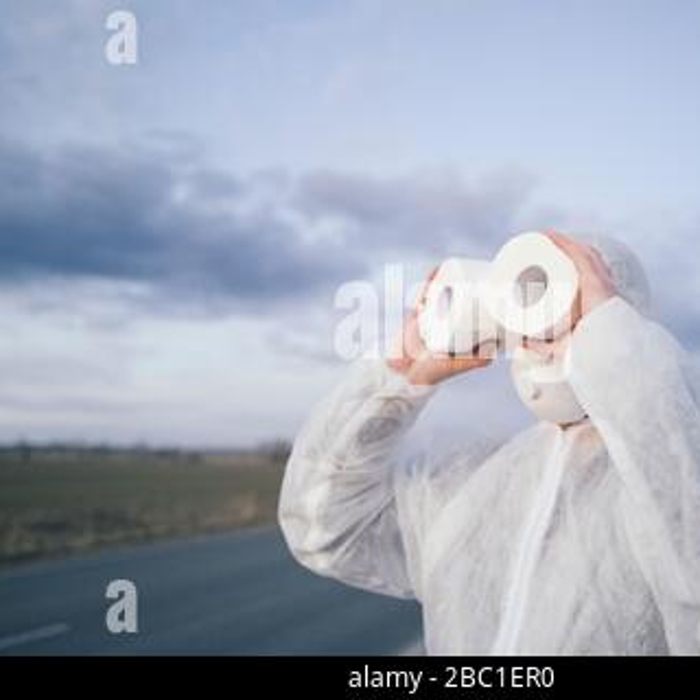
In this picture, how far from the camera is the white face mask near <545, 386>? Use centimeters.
Around 172.0 cm.
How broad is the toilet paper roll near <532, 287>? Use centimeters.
Around 11.4 cm.
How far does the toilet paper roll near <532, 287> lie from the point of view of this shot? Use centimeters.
Around 160.6 cm.
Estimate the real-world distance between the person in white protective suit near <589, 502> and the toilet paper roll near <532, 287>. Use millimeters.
Around 269 mm.
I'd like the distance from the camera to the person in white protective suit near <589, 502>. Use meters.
Around 1.695 m.
